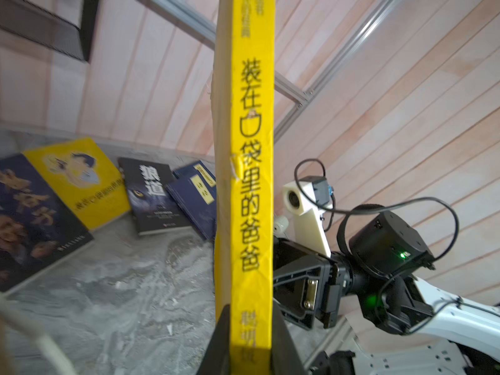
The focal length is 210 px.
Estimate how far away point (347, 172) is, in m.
0.794
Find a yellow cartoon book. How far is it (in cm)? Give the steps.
Pixel: (77, 168)
Edge pixels: (55, 144), (117, 217)
Span in pixels = √((117 - 55)² + (217 - 144)²) = 96 px
Physical span ≈ 20.8 cm
Distance from the camera = focal length × physical span / span in pixels = 210 × 20.8 / 96 = 45.5 cm
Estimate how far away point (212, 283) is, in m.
0.526
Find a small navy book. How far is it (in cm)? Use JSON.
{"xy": [193, 190], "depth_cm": 62.5}
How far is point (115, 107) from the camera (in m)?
0.559
